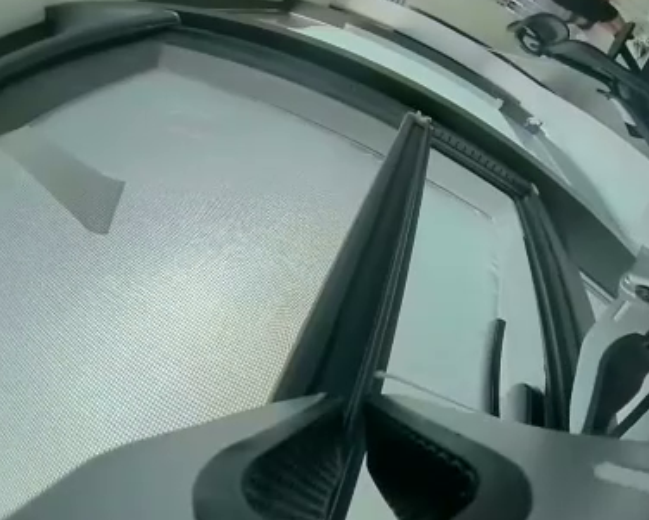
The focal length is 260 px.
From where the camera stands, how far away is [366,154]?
1.280ft

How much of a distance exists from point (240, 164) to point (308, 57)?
0.823ft

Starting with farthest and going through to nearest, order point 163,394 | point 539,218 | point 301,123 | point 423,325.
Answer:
1. point 301,123
2. point 539,218
3. point 423,325
4. point 163,394

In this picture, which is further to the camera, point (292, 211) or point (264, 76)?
point (264, 76)

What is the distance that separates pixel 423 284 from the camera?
253 mm

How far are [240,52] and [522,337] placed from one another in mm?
585

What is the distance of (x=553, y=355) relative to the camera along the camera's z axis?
179 mm

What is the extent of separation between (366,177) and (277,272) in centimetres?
20.6

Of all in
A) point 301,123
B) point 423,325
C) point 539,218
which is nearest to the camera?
point 423,325

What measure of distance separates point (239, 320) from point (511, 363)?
9.75 inches

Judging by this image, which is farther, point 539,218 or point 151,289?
point 539,218

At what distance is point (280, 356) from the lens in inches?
6.84

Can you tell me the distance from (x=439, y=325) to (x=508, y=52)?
2.937m

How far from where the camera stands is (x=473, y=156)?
14.47 inches

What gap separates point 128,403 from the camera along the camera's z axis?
5.03 inches

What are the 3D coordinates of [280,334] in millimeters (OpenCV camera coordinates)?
(-32, 54, 184)

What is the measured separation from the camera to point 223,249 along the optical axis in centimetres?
21.3

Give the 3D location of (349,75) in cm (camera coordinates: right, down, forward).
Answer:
(3.6, -30.2, 37.1)

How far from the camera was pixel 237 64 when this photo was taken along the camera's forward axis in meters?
0.386

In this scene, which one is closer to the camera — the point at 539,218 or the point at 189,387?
the point at 189,387

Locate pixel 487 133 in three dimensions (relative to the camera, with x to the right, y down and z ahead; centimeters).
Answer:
(26.5, -21.1, 35.6)

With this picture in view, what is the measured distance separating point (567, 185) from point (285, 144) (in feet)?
1.669

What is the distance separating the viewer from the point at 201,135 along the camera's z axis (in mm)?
301
